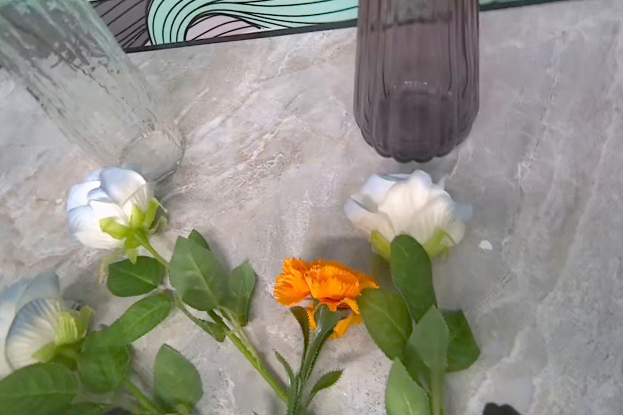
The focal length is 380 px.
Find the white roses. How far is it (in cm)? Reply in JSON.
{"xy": [409, 210], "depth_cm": 25.1}
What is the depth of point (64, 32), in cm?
26.0
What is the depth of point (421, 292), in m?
0.243
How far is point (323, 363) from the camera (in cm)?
26.6
